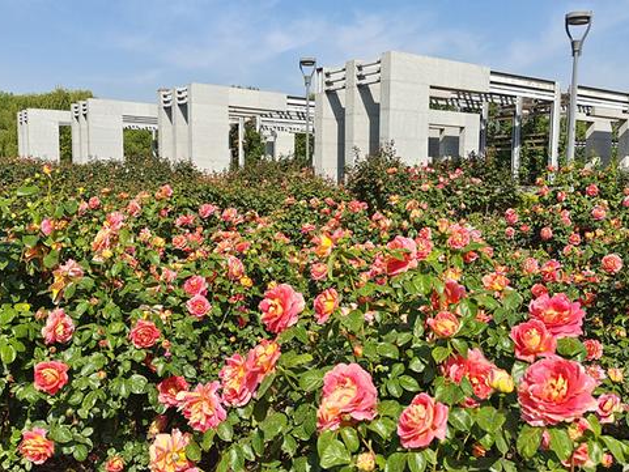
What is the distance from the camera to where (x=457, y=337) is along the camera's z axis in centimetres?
130

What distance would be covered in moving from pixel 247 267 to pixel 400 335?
52.6 inches

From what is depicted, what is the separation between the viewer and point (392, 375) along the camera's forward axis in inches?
51.6

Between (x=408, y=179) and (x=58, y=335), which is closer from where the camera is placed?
(x=58, y=335)

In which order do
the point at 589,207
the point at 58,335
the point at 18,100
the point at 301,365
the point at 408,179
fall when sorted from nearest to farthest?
the point at 301,365 < the point at 58,335 < the point at 589,207 < the point at 408,179 < the point at 18,100

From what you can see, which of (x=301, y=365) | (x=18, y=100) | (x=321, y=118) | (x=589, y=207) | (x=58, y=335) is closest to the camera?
(x=301, y=365)

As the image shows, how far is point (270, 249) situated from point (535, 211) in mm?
2153

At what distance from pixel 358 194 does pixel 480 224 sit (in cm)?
255

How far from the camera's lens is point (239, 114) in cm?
2031

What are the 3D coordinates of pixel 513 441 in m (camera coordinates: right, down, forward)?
(0.44, 0.46, 1.29)

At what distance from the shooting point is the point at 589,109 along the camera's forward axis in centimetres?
1684

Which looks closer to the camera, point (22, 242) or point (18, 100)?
point (22, 242)

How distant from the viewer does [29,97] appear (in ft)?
117

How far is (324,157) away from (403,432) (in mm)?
12292

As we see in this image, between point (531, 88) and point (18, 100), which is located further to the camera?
point (18, 100)

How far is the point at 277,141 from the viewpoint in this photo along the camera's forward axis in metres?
25.2

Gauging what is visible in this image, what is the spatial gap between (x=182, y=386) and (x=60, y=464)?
862mm

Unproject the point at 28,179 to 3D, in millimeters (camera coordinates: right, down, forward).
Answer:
(-1199, -236, 2475)

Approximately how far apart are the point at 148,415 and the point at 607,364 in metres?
1.64

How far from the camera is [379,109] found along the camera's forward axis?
11451 millimetres

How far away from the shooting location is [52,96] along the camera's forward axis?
3511cm

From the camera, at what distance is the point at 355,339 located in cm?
148

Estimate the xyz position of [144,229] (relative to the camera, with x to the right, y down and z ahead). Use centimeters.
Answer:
(-90, -3, 311)
